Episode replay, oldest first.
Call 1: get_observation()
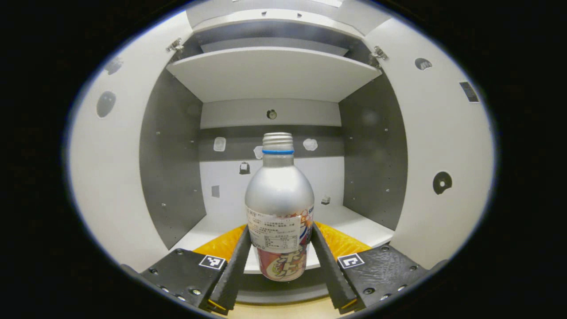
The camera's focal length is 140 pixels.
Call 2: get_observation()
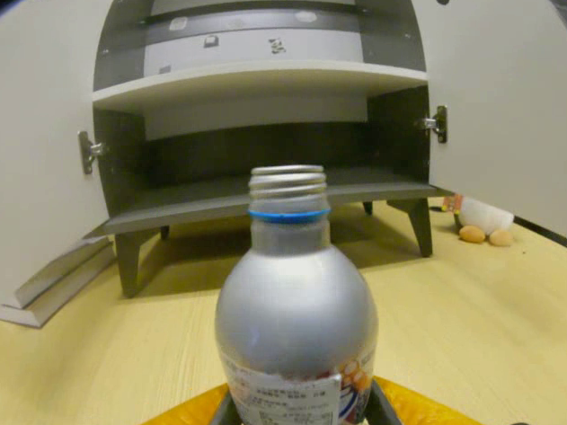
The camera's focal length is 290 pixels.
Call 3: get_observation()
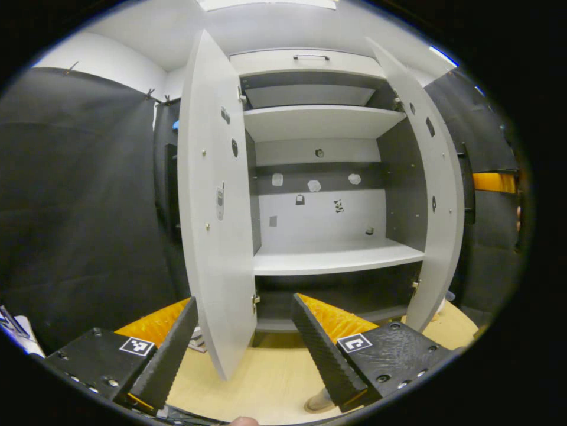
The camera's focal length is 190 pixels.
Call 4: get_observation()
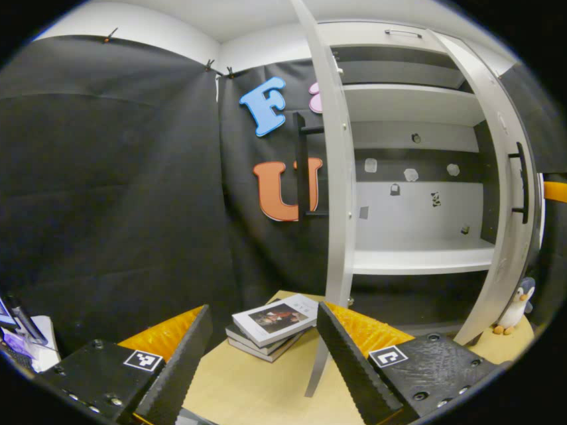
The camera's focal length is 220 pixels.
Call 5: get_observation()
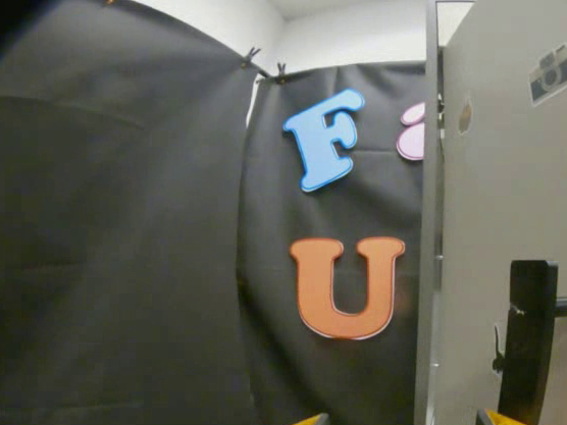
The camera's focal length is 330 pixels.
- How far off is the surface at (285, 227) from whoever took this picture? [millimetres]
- 903mm
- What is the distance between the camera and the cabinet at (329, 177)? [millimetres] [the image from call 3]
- 667mm
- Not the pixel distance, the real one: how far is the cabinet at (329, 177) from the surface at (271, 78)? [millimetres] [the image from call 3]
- 431mm
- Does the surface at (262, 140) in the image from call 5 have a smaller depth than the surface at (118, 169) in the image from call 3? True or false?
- False
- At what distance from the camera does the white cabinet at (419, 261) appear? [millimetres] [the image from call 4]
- 391mm
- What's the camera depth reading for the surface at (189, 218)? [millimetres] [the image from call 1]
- 279mm
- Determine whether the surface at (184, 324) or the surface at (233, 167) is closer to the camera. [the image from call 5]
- The surface at (184, 324)
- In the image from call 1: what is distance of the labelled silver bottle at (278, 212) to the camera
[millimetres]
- 90mm
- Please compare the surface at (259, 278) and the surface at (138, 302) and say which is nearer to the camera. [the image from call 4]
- The surface at (138, 302)
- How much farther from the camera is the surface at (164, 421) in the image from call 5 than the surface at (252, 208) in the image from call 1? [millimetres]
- 513mm
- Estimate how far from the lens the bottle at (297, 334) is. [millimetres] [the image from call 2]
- 76mm
